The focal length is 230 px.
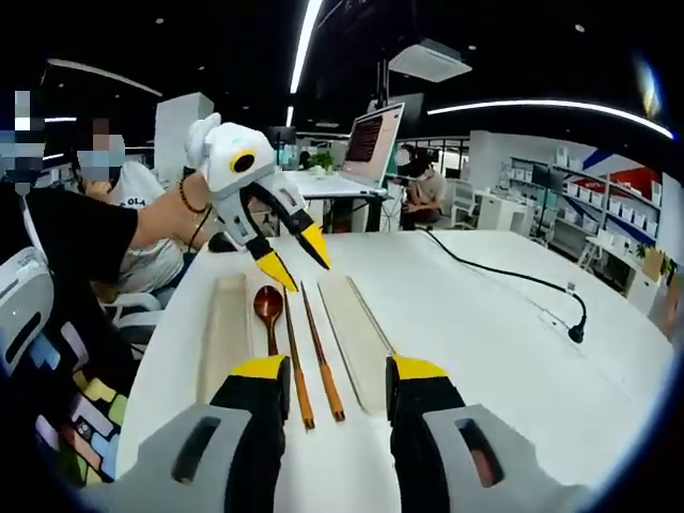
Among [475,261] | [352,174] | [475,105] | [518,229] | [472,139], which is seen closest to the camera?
[475,261]

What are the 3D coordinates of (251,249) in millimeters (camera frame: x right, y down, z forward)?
(-90, -7, 220)

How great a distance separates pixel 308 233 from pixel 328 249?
257 mm

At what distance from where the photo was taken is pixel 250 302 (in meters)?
0.29

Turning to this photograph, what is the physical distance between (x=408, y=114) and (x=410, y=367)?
73.74 inches

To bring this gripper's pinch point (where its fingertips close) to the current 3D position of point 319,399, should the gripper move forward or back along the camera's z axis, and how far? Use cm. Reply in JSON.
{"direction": "forward", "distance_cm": 4.3}

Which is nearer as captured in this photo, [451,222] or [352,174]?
[352,174]

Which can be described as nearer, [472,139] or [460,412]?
[460,412]

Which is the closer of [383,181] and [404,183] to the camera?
[383,181]

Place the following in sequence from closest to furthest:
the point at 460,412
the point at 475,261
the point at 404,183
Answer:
the point at 460,412 < the point at 475,261 < the point at 404,183

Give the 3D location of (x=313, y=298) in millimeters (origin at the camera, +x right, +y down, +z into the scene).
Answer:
(-37, 61, 320)

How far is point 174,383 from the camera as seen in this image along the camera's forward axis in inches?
5.97

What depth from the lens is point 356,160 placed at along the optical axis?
2.251ft

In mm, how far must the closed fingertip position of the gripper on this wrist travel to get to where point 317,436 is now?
91

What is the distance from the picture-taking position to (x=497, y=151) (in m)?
3.89

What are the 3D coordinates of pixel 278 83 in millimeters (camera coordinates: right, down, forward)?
(-1201, -3396, 3352)

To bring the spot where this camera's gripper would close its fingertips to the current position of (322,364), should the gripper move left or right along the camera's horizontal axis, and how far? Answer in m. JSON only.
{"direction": "left", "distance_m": 0.029}

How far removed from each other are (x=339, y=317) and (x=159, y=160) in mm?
4658

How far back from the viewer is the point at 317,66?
2800mm

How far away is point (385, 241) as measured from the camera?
0.56 metres

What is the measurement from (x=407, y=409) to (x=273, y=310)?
0.769 feet

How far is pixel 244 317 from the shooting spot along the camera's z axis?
26.4cm

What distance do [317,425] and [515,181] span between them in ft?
17.97

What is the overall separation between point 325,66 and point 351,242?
3.90 m

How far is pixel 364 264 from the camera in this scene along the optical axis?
431 mm

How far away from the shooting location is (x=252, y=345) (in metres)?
0.22

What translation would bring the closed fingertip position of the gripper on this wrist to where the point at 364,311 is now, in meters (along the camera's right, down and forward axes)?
(0.023, 0.019, 0.168)
